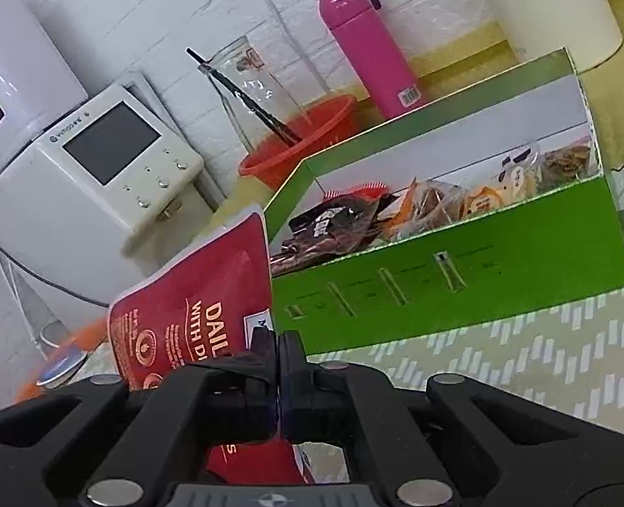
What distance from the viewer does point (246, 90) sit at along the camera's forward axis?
2.126 ft

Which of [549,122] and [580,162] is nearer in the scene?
[580,162]

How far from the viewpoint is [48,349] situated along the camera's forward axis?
1052mm

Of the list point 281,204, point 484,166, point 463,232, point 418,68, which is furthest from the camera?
point 418,68

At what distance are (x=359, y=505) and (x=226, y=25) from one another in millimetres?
786

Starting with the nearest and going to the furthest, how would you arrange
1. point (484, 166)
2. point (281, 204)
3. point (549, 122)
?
point (549, 122), point (484, 166), point (281, 204)

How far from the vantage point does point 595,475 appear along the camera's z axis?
0.058 meters

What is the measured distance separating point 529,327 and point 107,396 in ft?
0.766

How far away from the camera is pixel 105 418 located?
78mm

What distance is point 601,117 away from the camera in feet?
1.256

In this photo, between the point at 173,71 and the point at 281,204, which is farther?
the point at 173,71

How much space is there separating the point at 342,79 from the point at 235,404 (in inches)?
27.42

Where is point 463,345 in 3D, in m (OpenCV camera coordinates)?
(0.084, 0.051, 0.280)

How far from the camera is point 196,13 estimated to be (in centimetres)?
74.1

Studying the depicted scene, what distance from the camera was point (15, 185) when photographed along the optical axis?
0.797m

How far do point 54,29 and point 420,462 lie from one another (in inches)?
41.24

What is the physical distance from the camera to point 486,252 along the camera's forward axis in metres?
0.254

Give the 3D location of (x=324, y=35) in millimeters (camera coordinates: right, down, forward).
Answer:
(21, -303, 691)

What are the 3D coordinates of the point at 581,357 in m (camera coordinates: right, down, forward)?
(0.128, 0.051, 0.224)

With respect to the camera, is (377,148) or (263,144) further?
(263,144)

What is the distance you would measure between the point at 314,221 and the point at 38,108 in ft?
1.959

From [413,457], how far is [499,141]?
1.317 ft

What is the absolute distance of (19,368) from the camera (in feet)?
3.402
